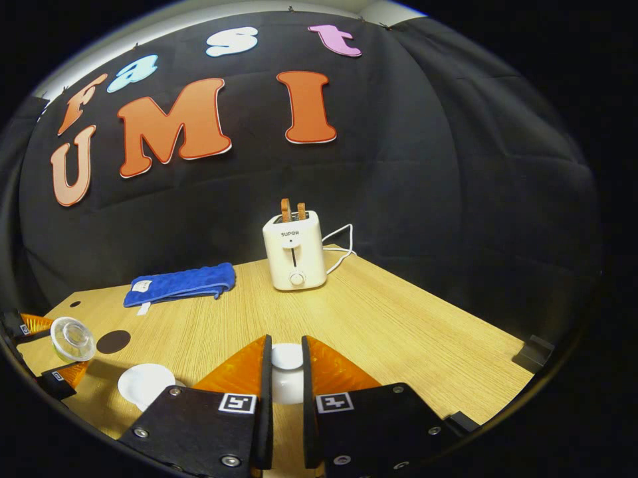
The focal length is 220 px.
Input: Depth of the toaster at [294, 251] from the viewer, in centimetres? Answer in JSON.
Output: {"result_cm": 44}
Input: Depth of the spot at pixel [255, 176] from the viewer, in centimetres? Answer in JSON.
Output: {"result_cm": 59}
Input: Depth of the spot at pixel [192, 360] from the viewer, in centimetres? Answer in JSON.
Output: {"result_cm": 23}
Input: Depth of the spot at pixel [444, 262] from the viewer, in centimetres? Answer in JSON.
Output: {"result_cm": 62}
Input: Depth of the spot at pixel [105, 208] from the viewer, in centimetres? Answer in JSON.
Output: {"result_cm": 42}
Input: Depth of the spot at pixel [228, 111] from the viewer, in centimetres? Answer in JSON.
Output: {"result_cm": 50}
